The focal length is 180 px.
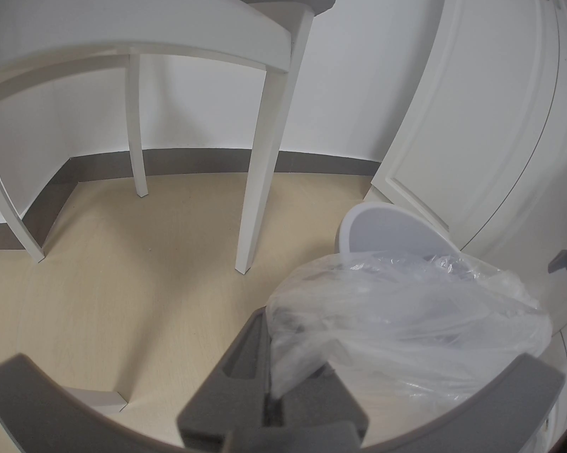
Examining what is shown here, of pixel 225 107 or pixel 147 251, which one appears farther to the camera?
pixel 225 107

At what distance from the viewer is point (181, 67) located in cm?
33.3

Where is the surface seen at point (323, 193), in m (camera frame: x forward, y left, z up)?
(0.693, -0.156, 0.126)

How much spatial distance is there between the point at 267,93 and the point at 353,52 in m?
0.622

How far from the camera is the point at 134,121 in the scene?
295 mm

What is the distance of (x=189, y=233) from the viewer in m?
0.400

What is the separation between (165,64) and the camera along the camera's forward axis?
30.8 cm

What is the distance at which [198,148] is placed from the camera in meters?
0.518

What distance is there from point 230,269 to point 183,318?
0.134 metres

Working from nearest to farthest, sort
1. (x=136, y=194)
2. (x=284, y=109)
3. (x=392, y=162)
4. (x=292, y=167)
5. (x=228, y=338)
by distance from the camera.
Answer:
(x=284, y=109)
(x=228, y=338)
(x=136, y=194)
(x=392, y=162)
(x=292, y=167)

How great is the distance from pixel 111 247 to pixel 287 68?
463 mm

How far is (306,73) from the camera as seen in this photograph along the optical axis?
47.5 centimetres

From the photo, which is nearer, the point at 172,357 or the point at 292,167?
the point at 172,357

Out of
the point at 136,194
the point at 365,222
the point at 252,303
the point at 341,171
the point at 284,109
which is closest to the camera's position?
the point at 284,109

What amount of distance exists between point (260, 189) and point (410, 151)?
0.561 metres

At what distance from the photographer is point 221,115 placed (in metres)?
0.480

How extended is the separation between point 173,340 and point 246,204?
0.836 feet

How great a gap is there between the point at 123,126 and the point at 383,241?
682 mm

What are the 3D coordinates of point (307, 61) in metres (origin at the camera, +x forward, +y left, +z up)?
(0.443, -0.084, 0.519)

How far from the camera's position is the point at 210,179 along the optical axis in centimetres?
56.8

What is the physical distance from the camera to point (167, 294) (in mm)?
290

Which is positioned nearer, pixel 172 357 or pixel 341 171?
pixel 172 357

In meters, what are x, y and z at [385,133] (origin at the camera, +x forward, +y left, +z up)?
(0.788, -0.519, 0.460)
